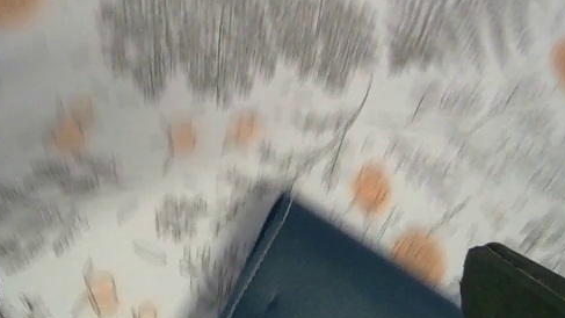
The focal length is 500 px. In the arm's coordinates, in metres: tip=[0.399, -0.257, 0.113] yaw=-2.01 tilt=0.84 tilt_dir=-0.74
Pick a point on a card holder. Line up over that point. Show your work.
Card holder: pixel (328, 310)
Spot straight below the gripper: (140, 273)
Gap right in the picture ≈ 0.072 m
Gap up in the picture ≈ -0.014 m
Picture right, in the arm's axes = (cos(yaw), sin(yaw)) = (cos(-2.01), sin(-2.01)) = (-0.425, -0.905)
Picture up, in the arm's axes = (-sin(yaw), cos(yaw)) = (0.905, -0.425)
Move = gap right × picture right + gap up × picture up = 0.072 × (-0.425, -0.905) + (-0.014) × (0.905, -0.425) = (-0.043, -0.059) m
New position = tip + move = (0.399, -0.257) + (-0.043, -0.059) = (0.356, -0.316) m
Length of the move = √((-0.043)² + (-0.059)²) = 0.073 m
Lined up before moving (within 0.02 m)? 0.073 ≥ 0.02, so no
